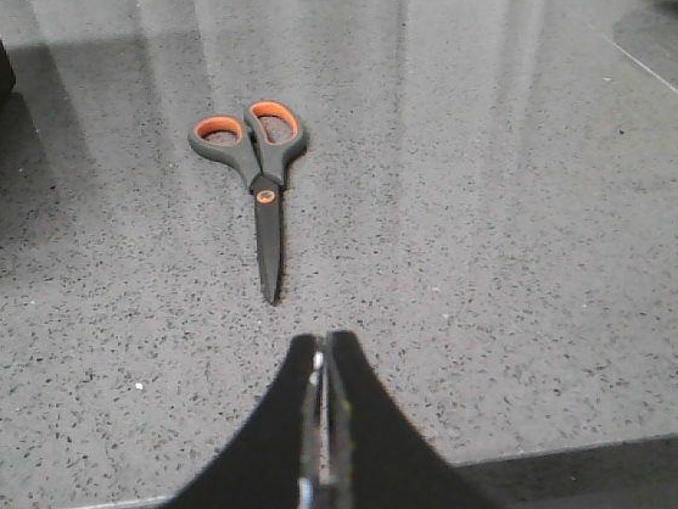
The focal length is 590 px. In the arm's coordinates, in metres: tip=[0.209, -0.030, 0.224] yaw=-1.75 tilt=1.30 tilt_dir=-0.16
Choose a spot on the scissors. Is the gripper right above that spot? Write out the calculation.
Scissors: at (262, 152)
Where the gripper would land: below the image
Offset right in the image ~ -0.044 m
Offset up in the image ~ 0.262 m
Image right, in the arm's axes = (cos(yaw), sin(yaw)) = (cos(-1.75), sin(-1.75)) = (-0.178, -0.984)
Image up, in the arm's axes = (-sin(yaw), cos(yaw)) = (0.984, -0.178)
Move = offset right * image right + offset up * image up = -0.044 * (-0.178, -0.984) + 0.262 * (0.984, -0.178) = (0.266, -0.003) m
Goal = tip + move = (0.209, -0.030) + (0.266, -0.003) = (0.475, -0.033) m
Length of the move = sqrt(0.266**2 + (-0.003)**2) = 0.266 m
Lined up (within 0.02 m)? 0.266 >= 0.02, so no
